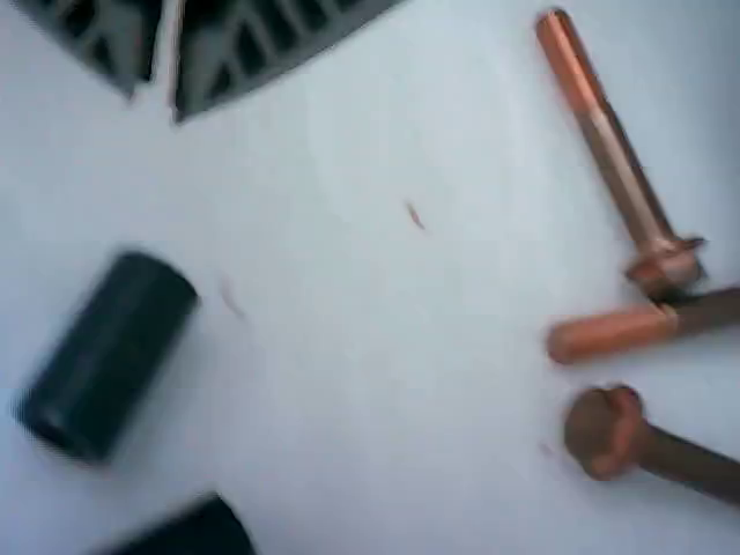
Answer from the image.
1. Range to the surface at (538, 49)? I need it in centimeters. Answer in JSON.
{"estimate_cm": 20.0}
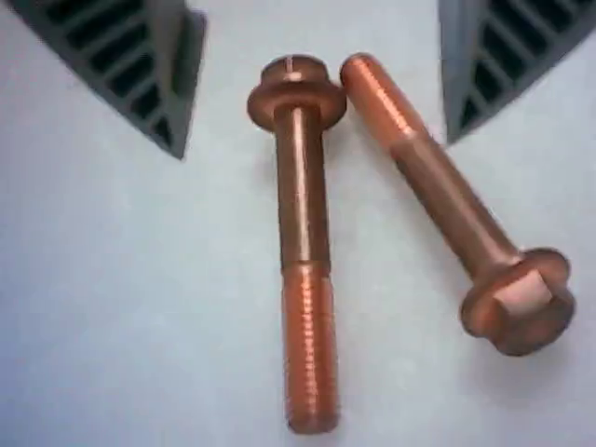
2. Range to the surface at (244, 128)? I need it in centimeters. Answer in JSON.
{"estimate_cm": 16.7}
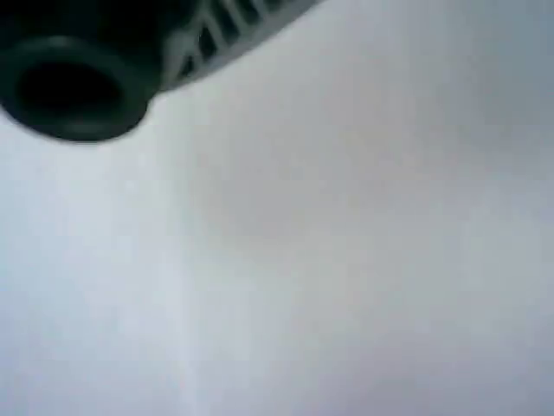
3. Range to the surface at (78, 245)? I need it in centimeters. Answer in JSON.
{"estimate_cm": 24.3}
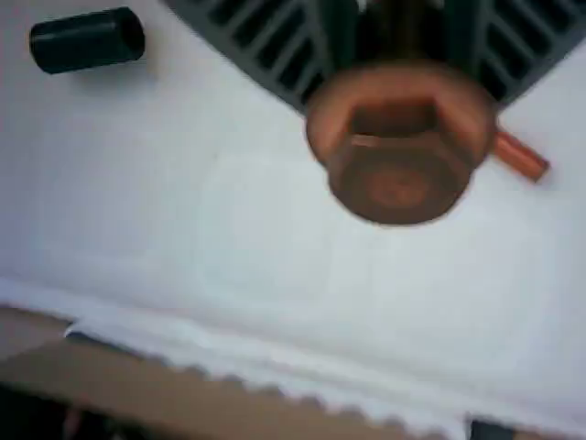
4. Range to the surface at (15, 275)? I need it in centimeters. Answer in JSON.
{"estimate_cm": 25.2}
